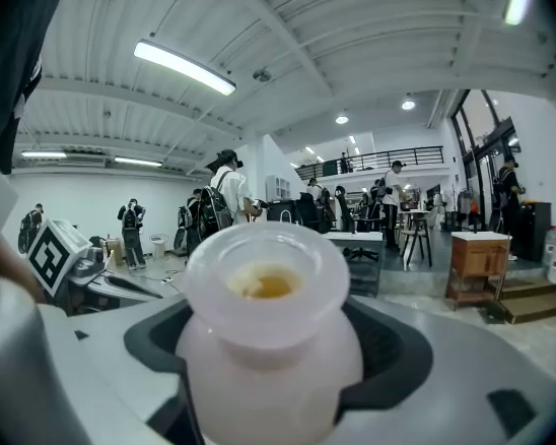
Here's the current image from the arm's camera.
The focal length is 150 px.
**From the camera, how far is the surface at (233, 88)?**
1.453 metres

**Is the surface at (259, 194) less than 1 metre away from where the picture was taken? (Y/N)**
N

